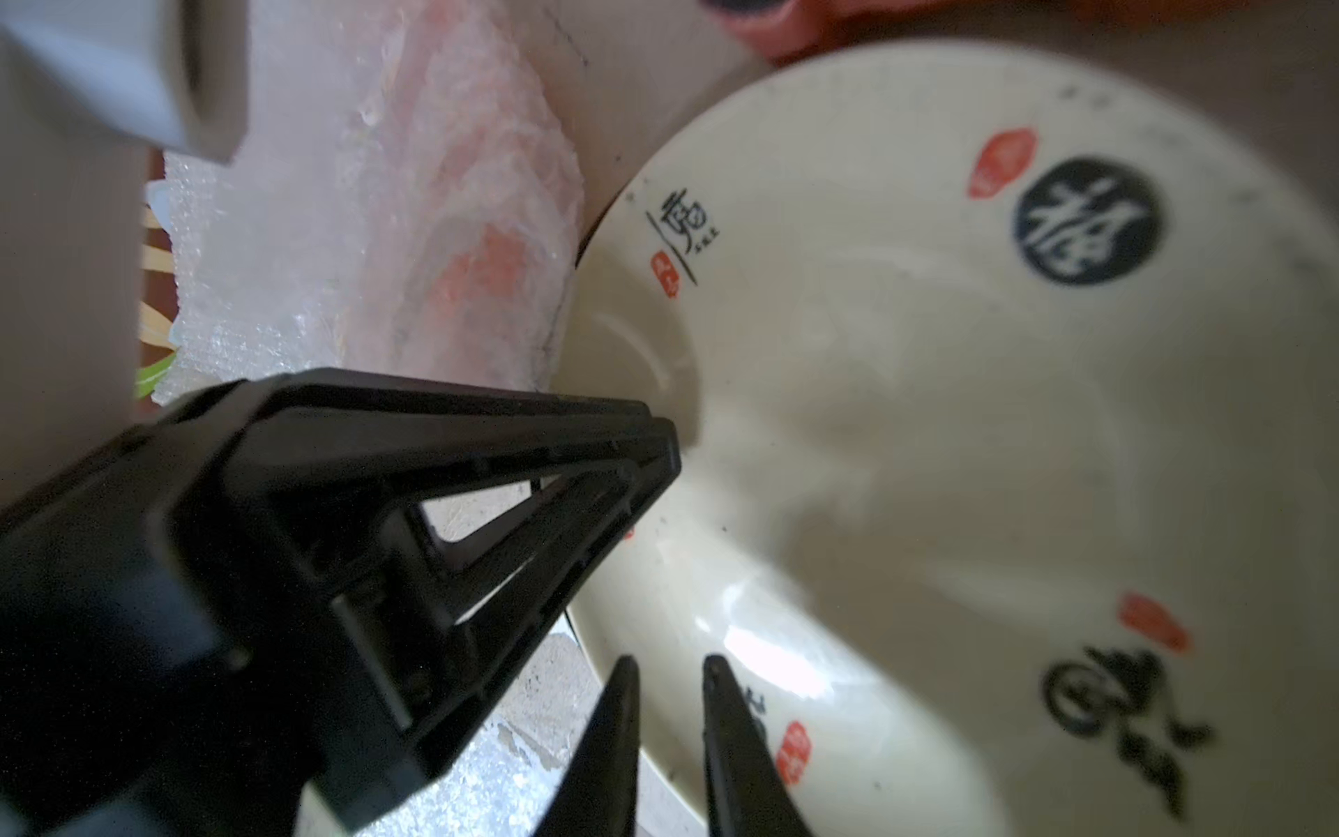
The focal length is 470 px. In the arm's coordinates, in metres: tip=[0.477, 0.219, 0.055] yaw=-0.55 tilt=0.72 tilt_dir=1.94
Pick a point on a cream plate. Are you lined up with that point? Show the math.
Cream plate: pixel (904, 434)
Spot straight below the gripper: (730, 630)
Offset right in the image ≈ 0.038 m
Offset up in the image ≈ 0.048 m
Image right, in the arm's axes = (cos(yaw), sin(yaw)) = (cos(-0.55), sin(-0.55)) = (0.853, -0.523)
Image up, in the arm's axes = (-sin(yaw), cos(yaw)) = (0.523, 0.853)
Move = offset right × image right + offset up × image up = 0.038 × (0.853, -0.523) + 0.048 × (0.523, 0.853) = (0.058, 0.021) m
Target = tip + move = (0.477, 0.219) + (0.058, 0.021) = (0.535, 0.240) m
Distance to move = √(0.058² + 0.021²) = 0.062 m
Lined up (within 0.02 m)? 0.062 ≥ 0.02, so no
